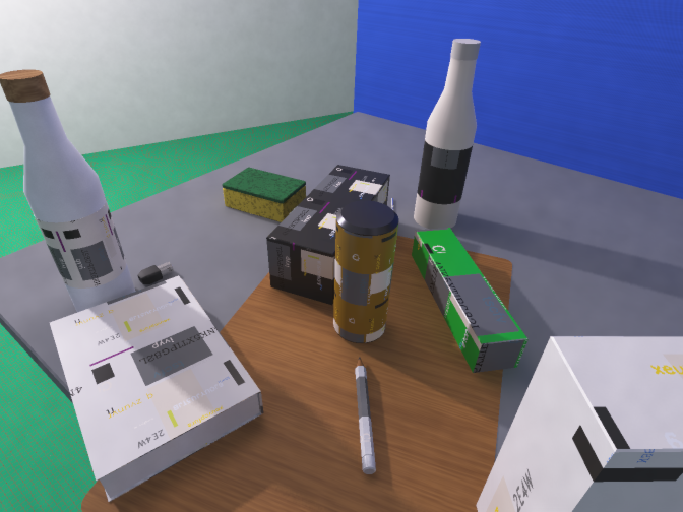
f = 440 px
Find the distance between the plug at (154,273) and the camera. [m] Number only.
0.491
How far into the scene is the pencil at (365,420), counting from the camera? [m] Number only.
0.353
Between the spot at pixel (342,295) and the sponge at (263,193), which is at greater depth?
sponge at (263,193)
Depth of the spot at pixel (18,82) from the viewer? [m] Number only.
0.328
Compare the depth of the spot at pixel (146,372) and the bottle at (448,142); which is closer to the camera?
spot at pixel (146,372)
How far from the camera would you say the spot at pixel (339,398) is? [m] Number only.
0.380
